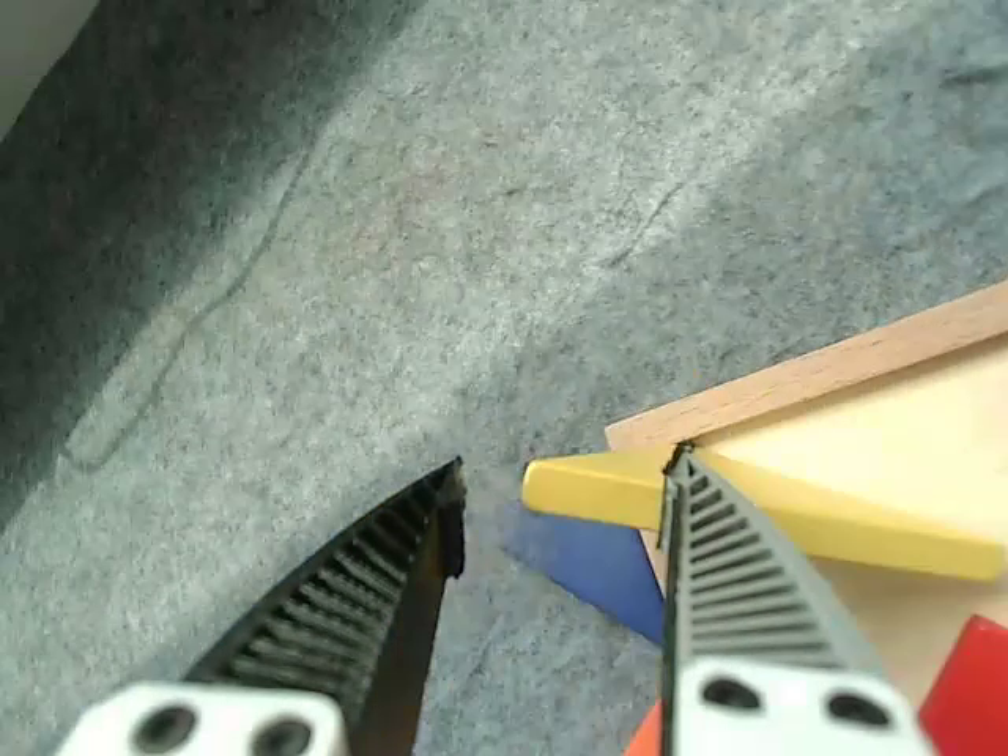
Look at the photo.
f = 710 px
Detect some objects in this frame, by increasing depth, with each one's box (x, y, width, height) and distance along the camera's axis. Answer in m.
yellow wooden block: [521, 449, 150, 82]; 0.129 m
red block: [920, 616, 88, 140]; 0.141 m
blue block: [504, 507, 161, 137]; 0.177 m

